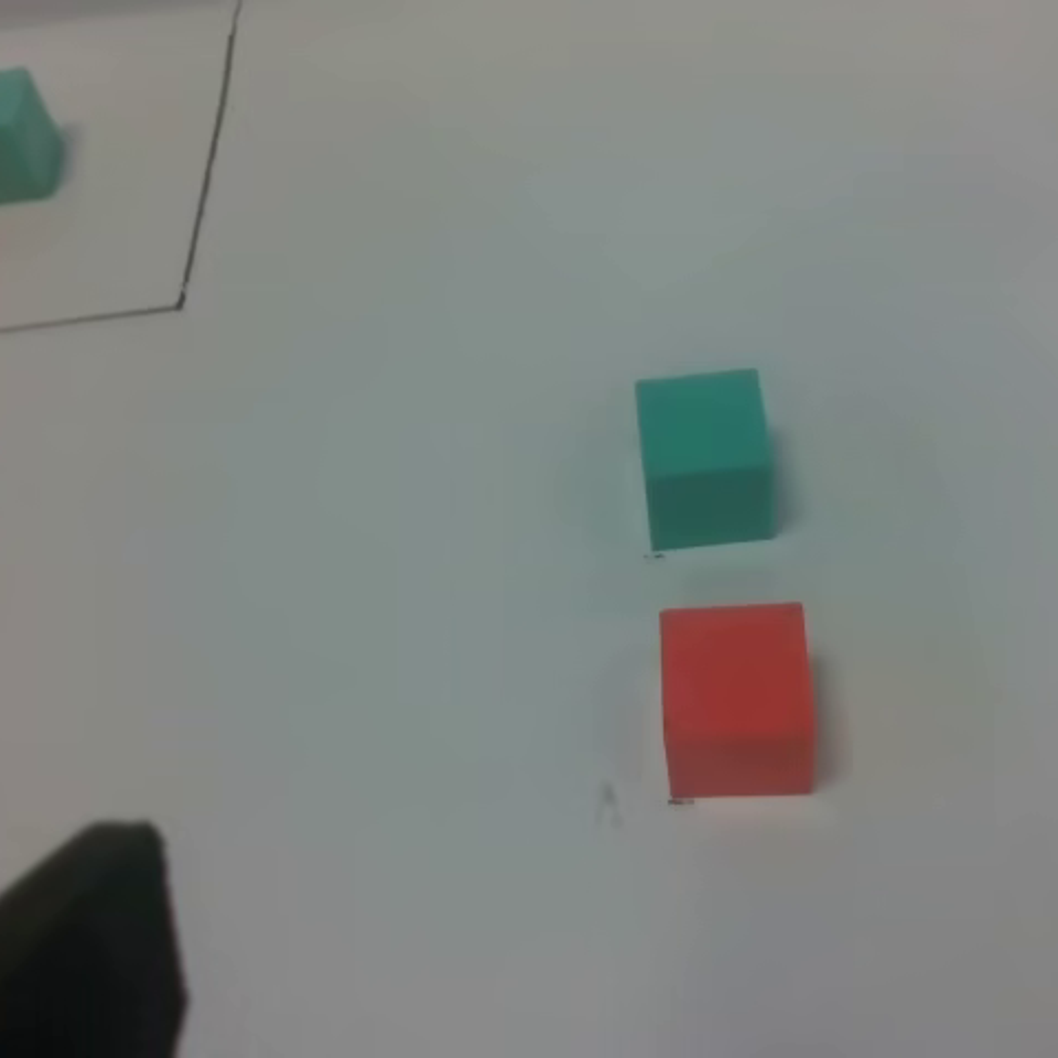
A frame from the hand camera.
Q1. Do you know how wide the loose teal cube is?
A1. ~1.5 inches

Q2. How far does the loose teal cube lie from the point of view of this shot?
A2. ~15.5 inches

